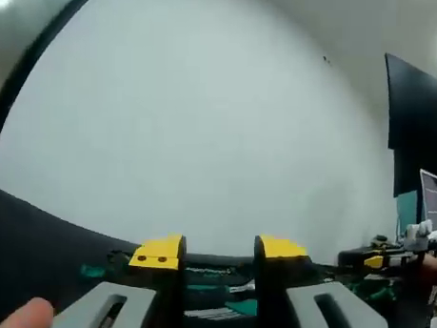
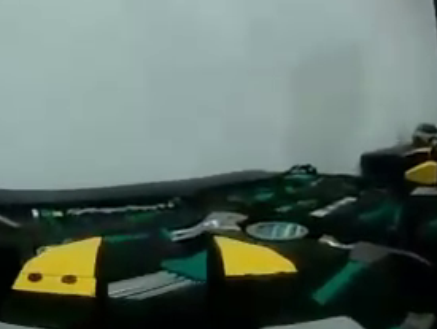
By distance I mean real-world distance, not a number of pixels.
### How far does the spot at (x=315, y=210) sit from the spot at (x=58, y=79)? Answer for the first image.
Somewhere around 134.0 centimeters.

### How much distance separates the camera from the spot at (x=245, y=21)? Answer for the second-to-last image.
That's 95.5 centimeters.

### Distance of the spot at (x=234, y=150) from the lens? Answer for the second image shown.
88.2 centimeters, roughly.

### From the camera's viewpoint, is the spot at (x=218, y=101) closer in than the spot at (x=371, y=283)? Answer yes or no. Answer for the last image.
no

